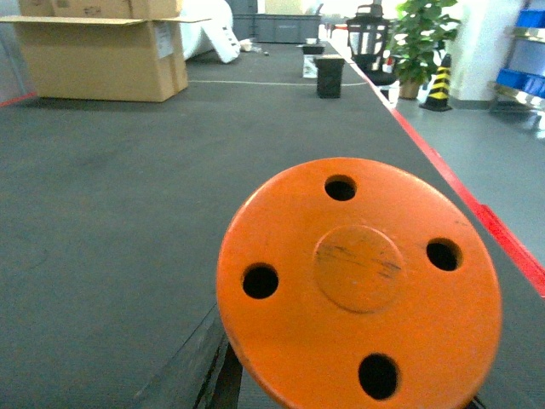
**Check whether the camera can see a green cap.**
no

**Point to the orange cap, then give the depth in inches.**
(358, 286), 3.0 inches

